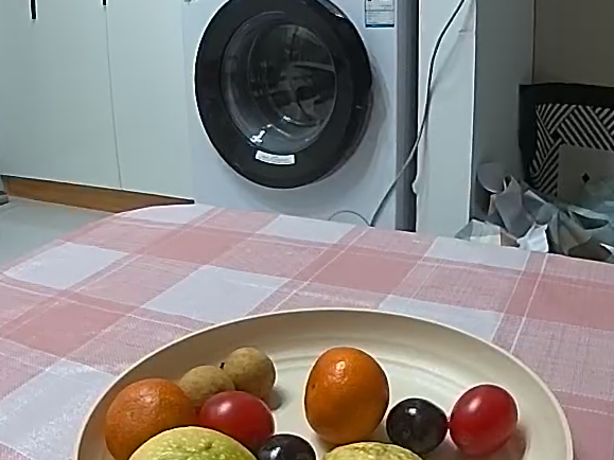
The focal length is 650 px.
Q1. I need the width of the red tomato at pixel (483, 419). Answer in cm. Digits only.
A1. 3.0

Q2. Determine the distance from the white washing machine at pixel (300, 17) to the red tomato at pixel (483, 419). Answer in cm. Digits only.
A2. 132.8

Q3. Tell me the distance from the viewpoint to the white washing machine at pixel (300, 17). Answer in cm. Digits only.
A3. 137.2

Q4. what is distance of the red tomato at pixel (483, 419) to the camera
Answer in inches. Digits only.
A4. 10.1

